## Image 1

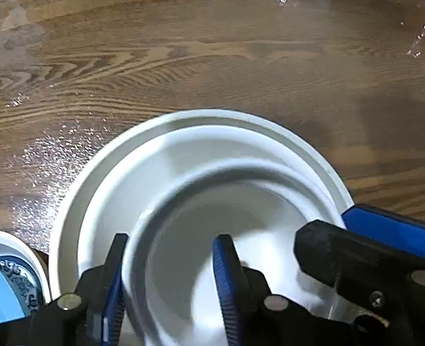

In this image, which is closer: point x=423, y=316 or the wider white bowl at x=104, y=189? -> point x=423, y=316
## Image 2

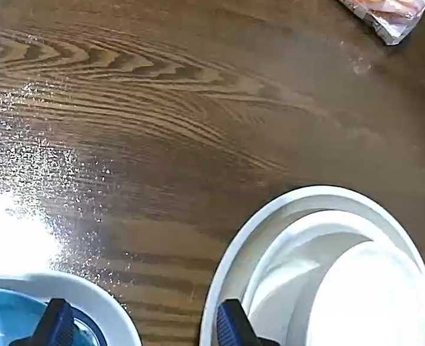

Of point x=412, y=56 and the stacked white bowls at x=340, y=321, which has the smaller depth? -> the stacked white bowls at x=340, y=321
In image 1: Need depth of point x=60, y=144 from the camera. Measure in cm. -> 19.9 centimeters
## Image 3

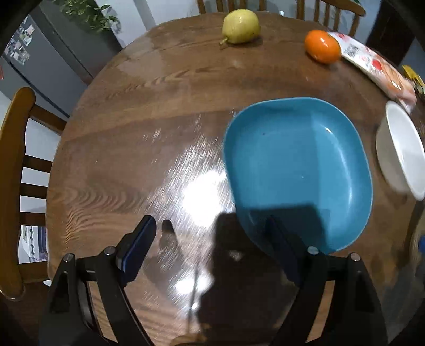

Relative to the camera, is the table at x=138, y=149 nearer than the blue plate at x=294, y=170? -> no
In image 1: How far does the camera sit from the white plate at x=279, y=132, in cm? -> 14.6 centimeters
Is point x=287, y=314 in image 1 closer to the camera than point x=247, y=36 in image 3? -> yes
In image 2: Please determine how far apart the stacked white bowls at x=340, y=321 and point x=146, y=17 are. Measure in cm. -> 23.3 centimeters
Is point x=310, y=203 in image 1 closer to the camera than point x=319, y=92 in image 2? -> yes
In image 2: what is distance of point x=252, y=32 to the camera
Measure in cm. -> 28.5 centimeters
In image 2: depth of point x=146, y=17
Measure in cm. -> 25.1 centimeters
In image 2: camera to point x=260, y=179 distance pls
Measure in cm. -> 22.2 centimeters
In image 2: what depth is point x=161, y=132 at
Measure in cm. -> 21.1 centimeters
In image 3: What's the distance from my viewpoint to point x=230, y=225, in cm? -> 12.2 centimeters
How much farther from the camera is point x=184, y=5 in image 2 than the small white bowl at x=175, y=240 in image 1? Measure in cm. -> 16.4 centimeters
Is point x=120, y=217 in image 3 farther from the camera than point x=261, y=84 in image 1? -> no
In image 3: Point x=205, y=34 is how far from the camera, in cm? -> 20.6 centimeters
